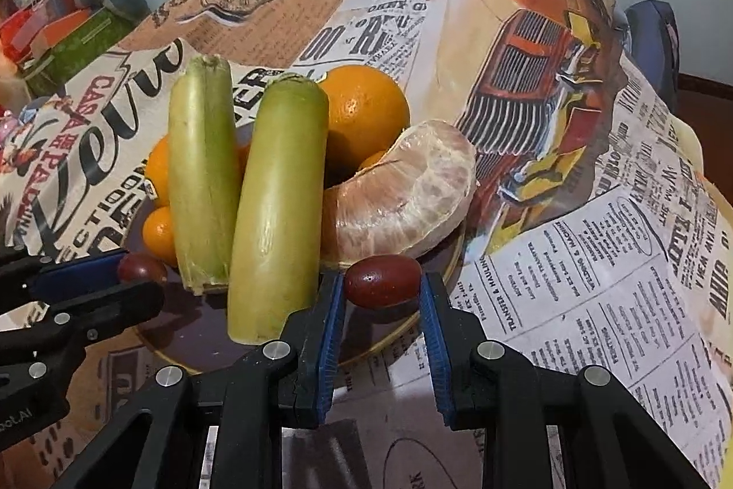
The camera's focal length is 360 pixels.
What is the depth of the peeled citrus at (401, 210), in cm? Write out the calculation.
Physical span ≈ 4.5 cm
Endpoints: (369, 167), (431, 249)
Span in the image = √((431 - 369)² + (249 - 167)²) = 103 px
Depth = focal length · physical span / span in the image = 360 · 4.5 / 103 = 15.7 cm
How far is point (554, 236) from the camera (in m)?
0.162
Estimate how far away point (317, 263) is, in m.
0.129
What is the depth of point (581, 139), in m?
0.201
